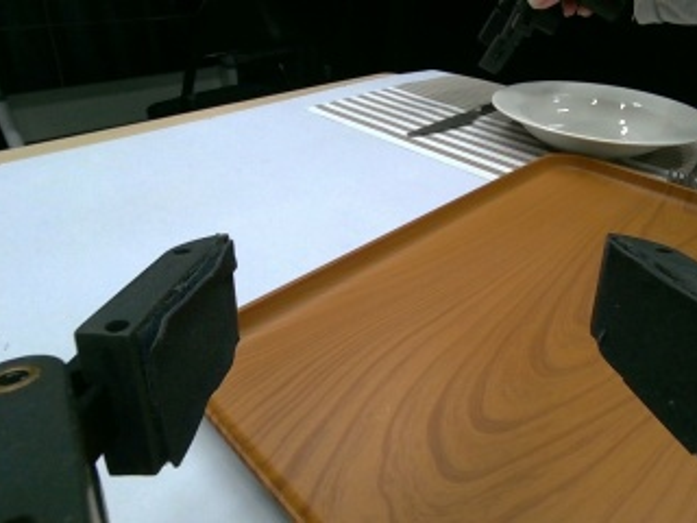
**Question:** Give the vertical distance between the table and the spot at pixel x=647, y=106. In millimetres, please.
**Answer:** 29 mm

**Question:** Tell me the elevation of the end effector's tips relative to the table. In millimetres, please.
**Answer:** 105 mm

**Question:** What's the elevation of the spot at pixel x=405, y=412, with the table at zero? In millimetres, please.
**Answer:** 0 mm

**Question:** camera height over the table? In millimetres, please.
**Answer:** 169 mm

